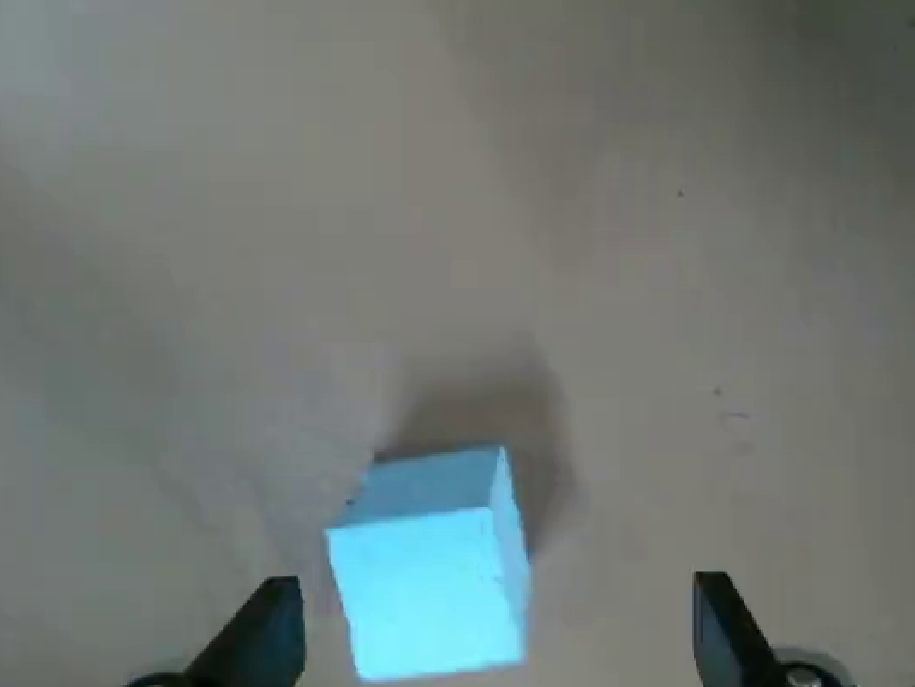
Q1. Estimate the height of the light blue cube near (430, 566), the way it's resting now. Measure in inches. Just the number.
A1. 2.3

